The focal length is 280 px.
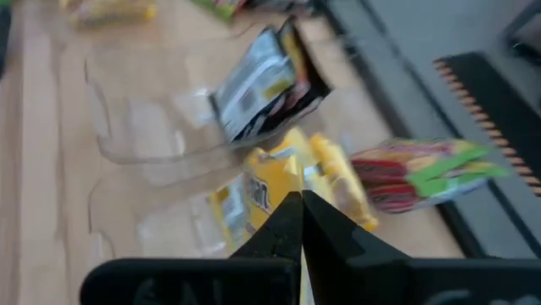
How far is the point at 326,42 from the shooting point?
544mm

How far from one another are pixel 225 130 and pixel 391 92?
307mm

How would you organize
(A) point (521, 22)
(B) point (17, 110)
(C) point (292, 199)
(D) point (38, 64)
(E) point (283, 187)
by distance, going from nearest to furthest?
1. (C) point (292, 199)
2. (E) point (283, 187)
3. (B) point (17, 110)
4. (D) point (38, 64)
5. (A) point (521, 22)

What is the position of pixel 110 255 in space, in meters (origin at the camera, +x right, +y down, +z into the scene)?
(-0.186, 0.120, 0.317)

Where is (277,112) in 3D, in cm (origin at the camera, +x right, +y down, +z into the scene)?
(0.9, -4.9, 33.9)

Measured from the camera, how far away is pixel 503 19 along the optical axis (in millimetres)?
2245

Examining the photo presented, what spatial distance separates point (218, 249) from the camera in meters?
0.34

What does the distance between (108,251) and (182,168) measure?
5.14 inches

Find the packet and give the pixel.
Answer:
(275, 173)

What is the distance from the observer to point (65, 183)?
34.4 centimetres

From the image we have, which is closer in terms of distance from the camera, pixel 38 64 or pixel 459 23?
pixel 38 64

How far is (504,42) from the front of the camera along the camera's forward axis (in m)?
2.09

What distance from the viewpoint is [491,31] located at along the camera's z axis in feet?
7.02

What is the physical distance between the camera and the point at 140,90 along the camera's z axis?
0.42m

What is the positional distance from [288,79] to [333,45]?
269 mm

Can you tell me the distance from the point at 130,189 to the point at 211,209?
0.355 ft

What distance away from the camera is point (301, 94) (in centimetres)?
32.9

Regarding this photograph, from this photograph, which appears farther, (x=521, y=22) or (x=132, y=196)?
(x=521, y=22)
